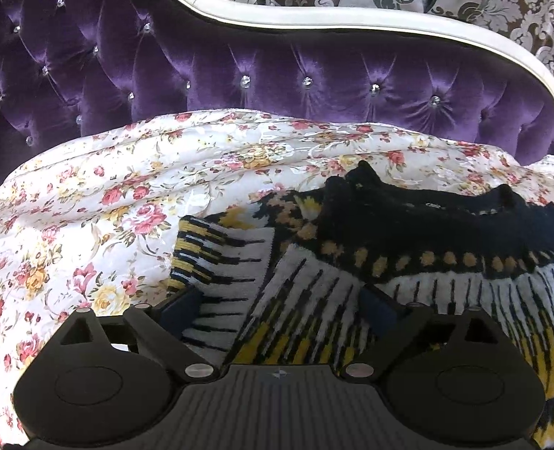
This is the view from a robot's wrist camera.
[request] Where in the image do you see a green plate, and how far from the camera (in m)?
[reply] I can't spot any green plate.
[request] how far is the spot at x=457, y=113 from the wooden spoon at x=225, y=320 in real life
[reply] There isn't a wooden spoon in this view.
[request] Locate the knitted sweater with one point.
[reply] x=373, y=248
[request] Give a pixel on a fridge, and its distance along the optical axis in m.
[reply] I'd need a view that shows the fridge, and this one doesn't.
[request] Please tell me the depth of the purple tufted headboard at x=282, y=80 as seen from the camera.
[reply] I'd estimate 0.352 m.
